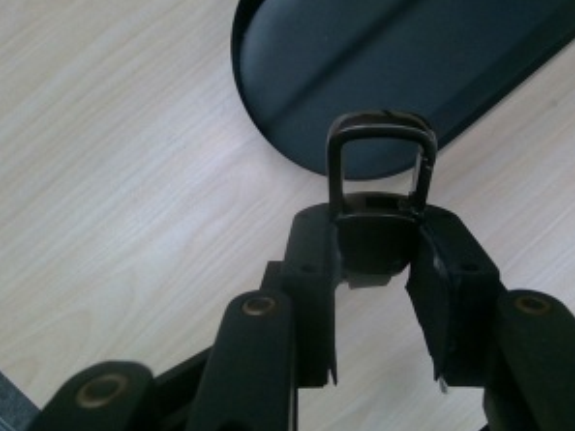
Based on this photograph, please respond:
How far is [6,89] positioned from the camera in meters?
0.286

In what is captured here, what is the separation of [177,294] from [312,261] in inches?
9.09

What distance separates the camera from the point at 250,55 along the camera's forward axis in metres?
0.274

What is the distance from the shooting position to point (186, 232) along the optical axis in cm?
28.9

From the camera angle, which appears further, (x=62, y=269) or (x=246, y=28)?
(x=62, y=269)

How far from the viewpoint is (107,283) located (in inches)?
11.62

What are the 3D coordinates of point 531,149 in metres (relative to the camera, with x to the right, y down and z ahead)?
(0.169, -0.046, 0.274)

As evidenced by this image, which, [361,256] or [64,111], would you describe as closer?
[361,256]

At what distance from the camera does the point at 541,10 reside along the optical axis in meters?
0.263

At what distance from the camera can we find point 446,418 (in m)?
0.296

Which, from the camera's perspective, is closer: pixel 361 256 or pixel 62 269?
pixel 361 256

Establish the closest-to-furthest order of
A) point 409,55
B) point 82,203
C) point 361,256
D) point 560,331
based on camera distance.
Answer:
point 560,331
point 361,256
point 409,55
point 82,203

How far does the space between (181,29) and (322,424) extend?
0.286 m

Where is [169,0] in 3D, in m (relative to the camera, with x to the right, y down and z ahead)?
(-0.074, -0.137, 0.275)

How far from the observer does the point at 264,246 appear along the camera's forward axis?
0.288m

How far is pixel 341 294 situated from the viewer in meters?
0.289

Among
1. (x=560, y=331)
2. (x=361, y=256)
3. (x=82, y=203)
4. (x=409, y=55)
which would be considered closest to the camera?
(x=560, y=331)

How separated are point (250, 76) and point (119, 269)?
0.155 m

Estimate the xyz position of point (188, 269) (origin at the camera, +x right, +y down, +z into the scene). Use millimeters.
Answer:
(-65, 37, 292)

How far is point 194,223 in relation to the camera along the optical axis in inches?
11.35

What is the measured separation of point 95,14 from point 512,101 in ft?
0.913

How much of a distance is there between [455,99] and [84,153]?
24.8cm

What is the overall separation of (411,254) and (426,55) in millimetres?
206
